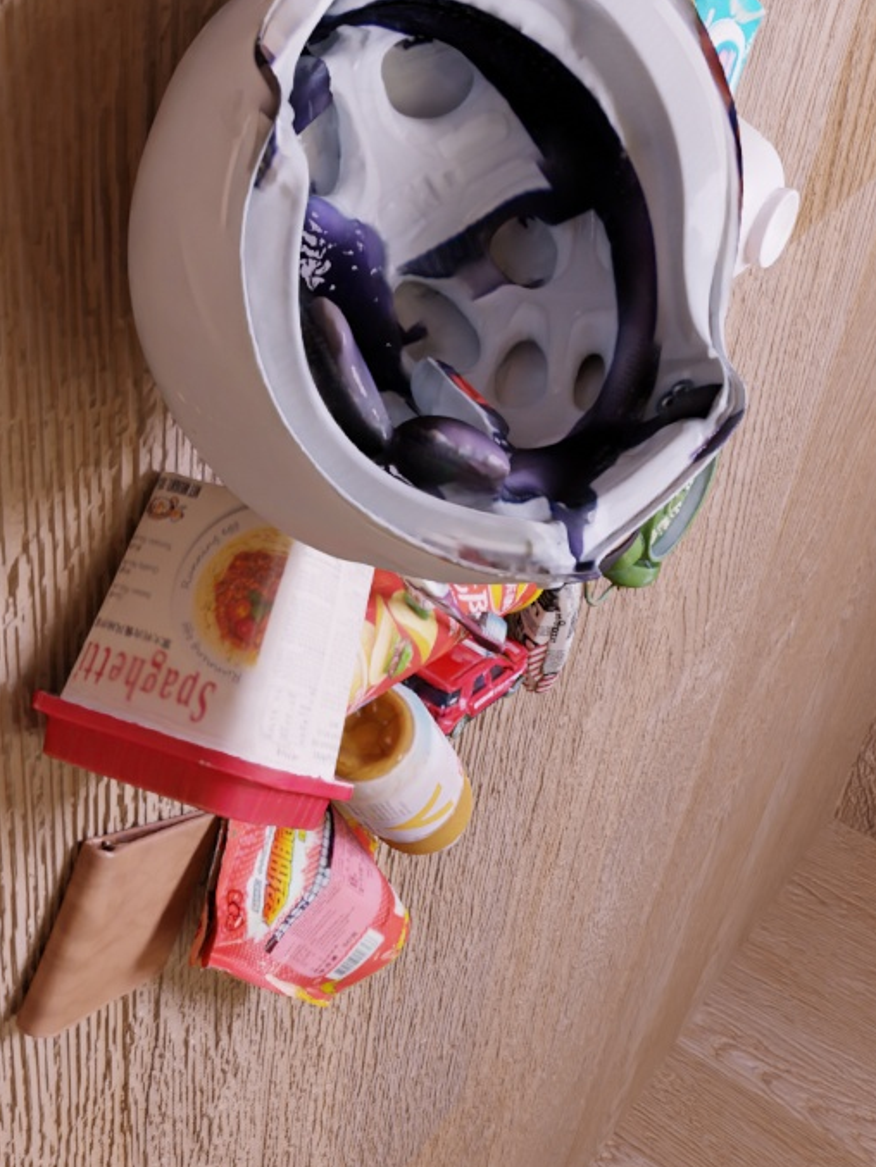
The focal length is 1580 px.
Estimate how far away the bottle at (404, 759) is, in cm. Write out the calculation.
Opposite edges: (402, 684), (402, 852)
Real size ≈ 9.5 cm
Size in the image = 852 - 684 = 168 px
Depth = focal length * real size / size in the image = 1580 * 9.5 / 168 = 89.3 cm
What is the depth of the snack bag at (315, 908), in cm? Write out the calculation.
Opposite edges: (206, 923), (411, 923)
Real size ≈ 11.5 cm
Size in the image = 411 - 206 = 205 px
Depth = focal length * real size / size in the image = 1580 * 11.5 / 205 = 88.6 cm
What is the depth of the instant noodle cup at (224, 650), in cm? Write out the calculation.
Opposite edges: (37, 693), (342, 800)
Real size ≈ 13.4 cm
Size in the image = sqrt((342 - 37)^2 + (800 - 693)^2) = 323 px
Depth = focal length * real size / size in the image = 1580 * 13.4 / 323 = 65.5 cm
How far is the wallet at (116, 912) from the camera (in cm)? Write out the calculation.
Opposite edges: (215, 817), (23, 1032)
Real size ≈ 14.2 cm
Size in the image = sqrt((215 - 23)^2 + (1032 - 817)^2) = 288 px
Depth = focal length * real size / size in the image = 1580 * 14.2 / 288 = 77.9 cm
